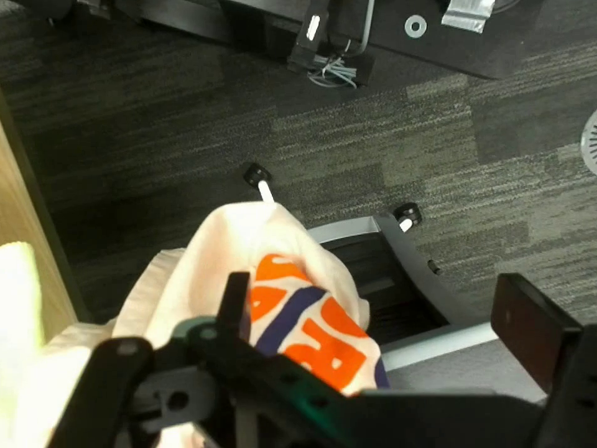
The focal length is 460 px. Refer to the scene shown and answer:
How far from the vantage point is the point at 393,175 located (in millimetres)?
1321

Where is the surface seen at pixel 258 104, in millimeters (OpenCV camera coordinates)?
(-111, -327, 1252)

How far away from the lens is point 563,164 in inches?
52.90

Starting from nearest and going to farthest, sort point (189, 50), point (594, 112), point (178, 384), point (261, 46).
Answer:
point (178, 384) < point (261, 46) < point (189, 50) < point (594, 112)

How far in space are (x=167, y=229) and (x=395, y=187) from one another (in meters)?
0.673

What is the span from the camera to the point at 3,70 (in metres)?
1.197

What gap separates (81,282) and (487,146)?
125.6 centimetres

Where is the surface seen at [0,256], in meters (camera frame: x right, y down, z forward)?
(-0.183, 0.020, 0.275)

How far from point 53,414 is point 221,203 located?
1.119 metres

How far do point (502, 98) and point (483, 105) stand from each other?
2.14 inches

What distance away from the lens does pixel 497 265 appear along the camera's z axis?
141.5cm

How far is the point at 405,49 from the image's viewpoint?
17.07 inches

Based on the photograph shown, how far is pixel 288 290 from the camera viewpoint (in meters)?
0.249

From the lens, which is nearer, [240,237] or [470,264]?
[240,237]

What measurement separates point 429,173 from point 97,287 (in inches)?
41.02

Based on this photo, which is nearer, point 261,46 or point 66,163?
point 261,46

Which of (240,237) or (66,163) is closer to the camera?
(240,237)

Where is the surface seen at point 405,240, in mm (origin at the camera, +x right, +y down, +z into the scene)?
(160, 25, 691)

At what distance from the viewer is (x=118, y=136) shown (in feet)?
4.097

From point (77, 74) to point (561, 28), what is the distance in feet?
4.294

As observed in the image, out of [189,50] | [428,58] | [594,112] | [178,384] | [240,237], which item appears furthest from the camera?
[594,112]

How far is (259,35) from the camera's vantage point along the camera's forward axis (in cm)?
111.5

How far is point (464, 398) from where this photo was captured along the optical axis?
0.095 meters
